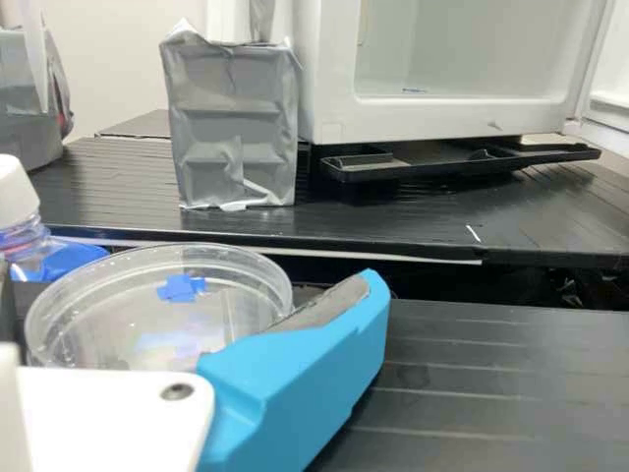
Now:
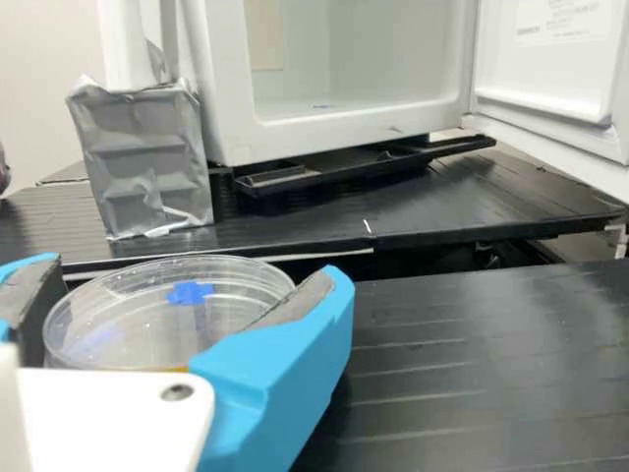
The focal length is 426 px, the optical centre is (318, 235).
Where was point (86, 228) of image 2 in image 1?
[155, 191]
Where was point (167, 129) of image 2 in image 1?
[263, 93]
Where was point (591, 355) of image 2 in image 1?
out of view
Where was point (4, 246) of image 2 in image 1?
[68, 198]
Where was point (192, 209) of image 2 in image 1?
[273, 187]
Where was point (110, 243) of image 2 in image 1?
[182, 211]
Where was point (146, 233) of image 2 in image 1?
[222, 206]
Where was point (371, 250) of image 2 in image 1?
[479, 262]
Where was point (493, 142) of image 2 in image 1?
[598, 154]
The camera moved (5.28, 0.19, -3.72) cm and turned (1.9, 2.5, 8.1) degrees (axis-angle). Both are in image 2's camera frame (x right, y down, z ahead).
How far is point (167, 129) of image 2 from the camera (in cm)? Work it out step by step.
In image 1: (263, 93)
Lens distortion: small
With the camera's turn undone = (263, 93) rotated by (-1.9, -2.5, -8.1) degrees = (226, 118)
Shift in x = 226 - 167 = 59 px
Pixels from centre = 226 - 318 = -92 px
Depth = (focal length * move right - pixels from centre * move ahead) / shift = (426 * 5.28 - (-92) * (-3.72)) / 59 = (2249.28 - 342.24) / 59 = 1907.04 / 59 = 32.3 cm
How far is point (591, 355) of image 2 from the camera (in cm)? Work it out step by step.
In image 1: out of view, so can't triangulate
Depth by eye ~ 17.5 cm
